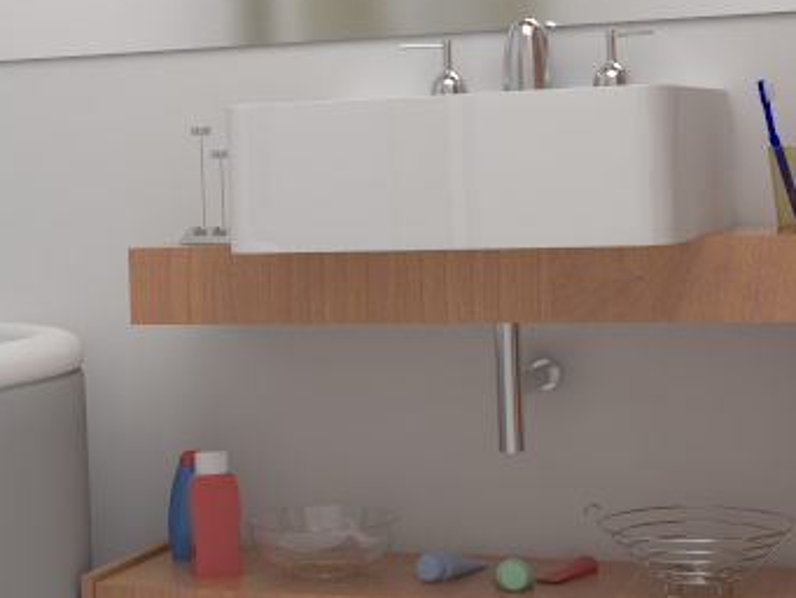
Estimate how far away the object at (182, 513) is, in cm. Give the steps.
Edges: (182, 453), (179, 561)
True size ~ 18.4 cm
Size in the image = sqrt((182 - 179)**2 + (561 - 453)**2) = 108 px
Focal length ~ 2070 px
Depth = focal length * true size / size in the image = 2070 * 18.4 / 108 = 352.7 cm
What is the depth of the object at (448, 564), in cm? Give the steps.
Edges: (415, 569), (489, 564)
True size ~ 11.8 cm
Size in the image = sqrt((489 - 415)**2 + (569 - 564)**2) = 74 px
Depth = focal length * true size / size in the image = 2070 * 11.8 / 74 = 330.1 cm
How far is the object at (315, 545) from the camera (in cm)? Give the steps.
Edges: (253, 540), (393, 540)
True size ~ 22.8 cm
Size in the image = 393 - 253 = 140 px
Depth = focal length * true size / size in the image = 2070 * 22.8 / 140 = 337.1 cm
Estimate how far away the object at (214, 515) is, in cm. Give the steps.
Edges: (213, 451), (216, 577)
True size ~ 20.6 cm
Size in the image = sqrt((216 - 213)**2 + (577 - 451)**2) = 126 px
Depth = focal length * true size / size in the image = 2070 * 20.6 / 126 = 338.4 cm
